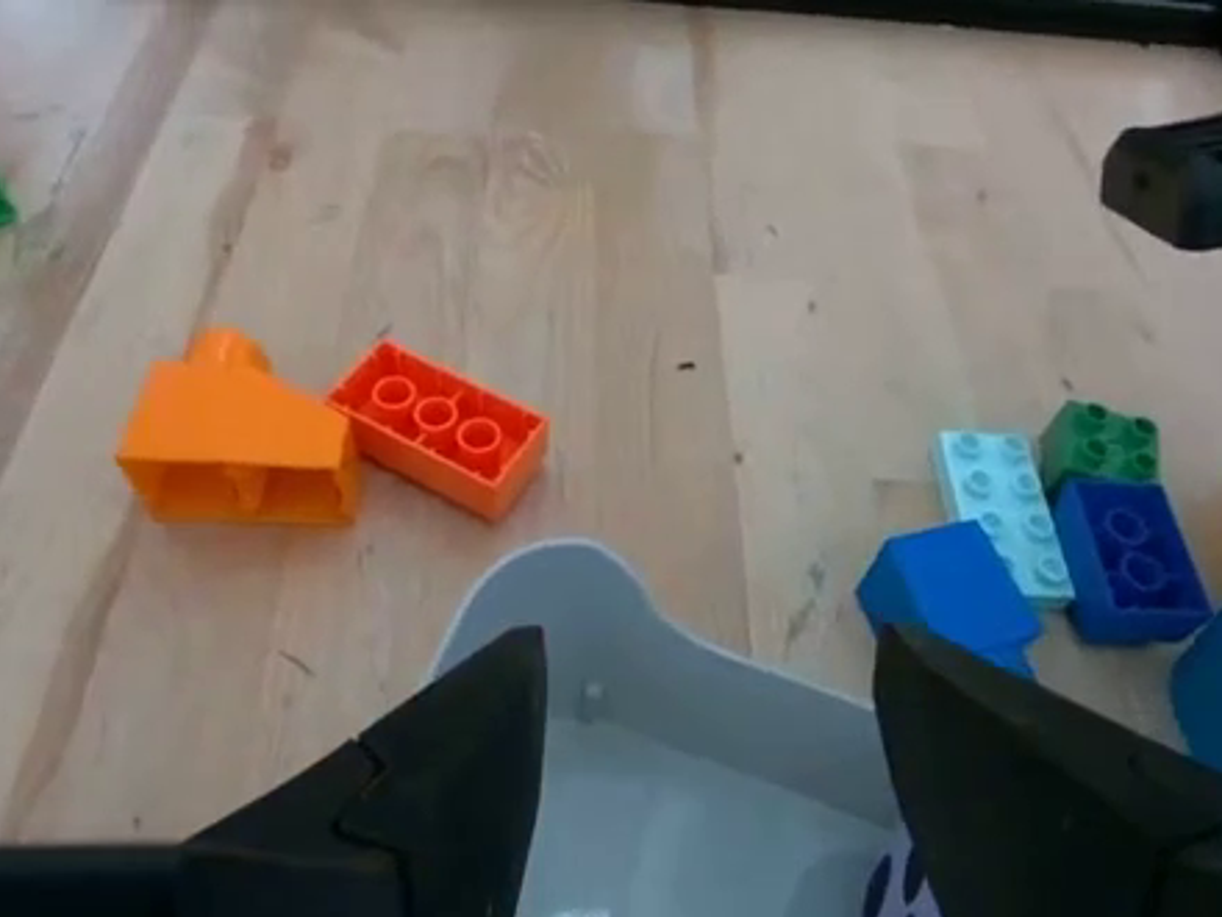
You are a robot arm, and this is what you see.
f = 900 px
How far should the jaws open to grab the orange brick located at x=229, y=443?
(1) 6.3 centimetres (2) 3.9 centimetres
(1) 6.3 centimetres
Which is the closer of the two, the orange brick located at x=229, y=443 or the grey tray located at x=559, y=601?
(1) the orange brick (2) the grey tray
(2) the grey tray
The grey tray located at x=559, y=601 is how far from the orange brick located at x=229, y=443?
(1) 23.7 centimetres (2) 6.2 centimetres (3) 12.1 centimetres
(3) 12.1 centimetres
